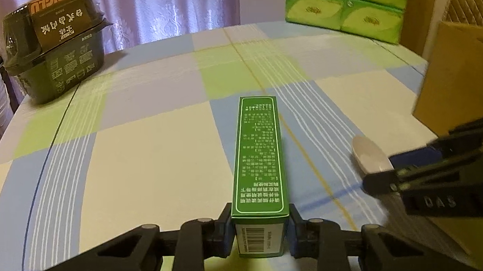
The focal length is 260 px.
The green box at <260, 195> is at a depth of 13.0 centimetres.
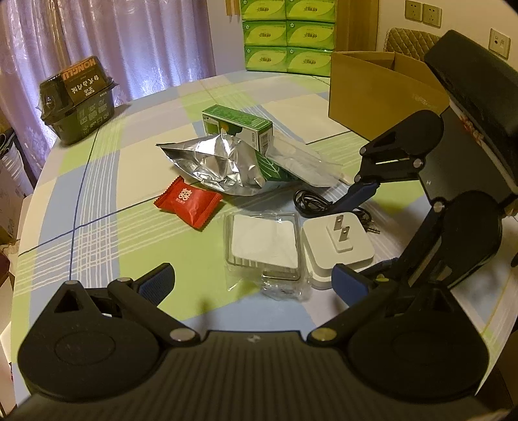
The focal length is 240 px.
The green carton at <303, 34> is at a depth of 51.8 centimetres.
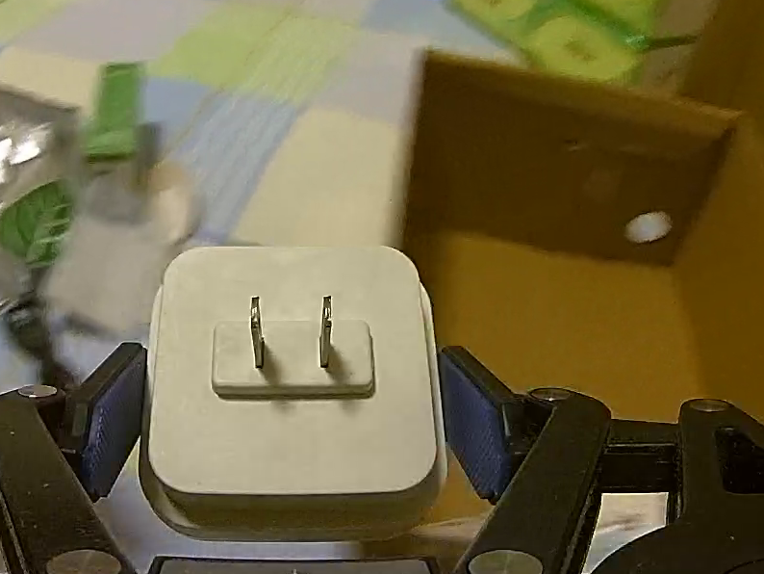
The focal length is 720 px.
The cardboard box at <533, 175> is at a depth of 43.2 centimetres.
